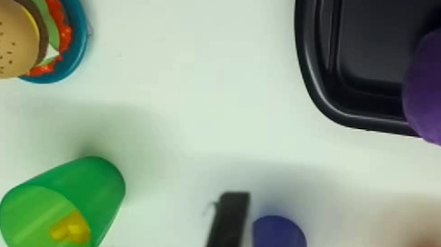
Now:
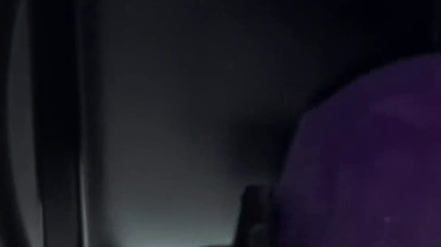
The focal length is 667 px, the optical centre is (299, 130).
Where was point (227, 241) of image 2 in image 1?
[396, 63]
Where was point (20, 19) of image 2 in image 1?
out of view
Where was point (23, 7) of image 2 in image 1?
out of view
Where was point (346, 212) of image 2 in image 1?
out of view
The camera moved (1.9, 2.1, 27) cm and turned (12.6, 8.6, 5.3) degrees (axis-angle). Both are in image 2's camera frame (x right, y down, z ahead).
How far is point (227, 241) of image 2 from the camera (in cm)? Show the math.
In image 1: (396, 63)
Lens distortion: small
Without the rotation = (396, 63) rotated by (-12.6, -8.6, -5.3) degrees = (295, 206)
Parallax in x = 295 - 227 = 68 px
Pixels from centre = 295 - 299 = -4 px
Depth = (focal length × move right - pixels from centre × move ahead) / parallax = (667 × 1.9 - (-4) × 27) / 68 = (1267.3 - (-108)) / 68 = 1375.3 / 68 = 20.2 cm
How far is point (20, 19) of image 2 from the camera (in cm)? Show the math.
In image 1: out of view, so can't triangulate
Estimated depth ≈ 16.6 cm
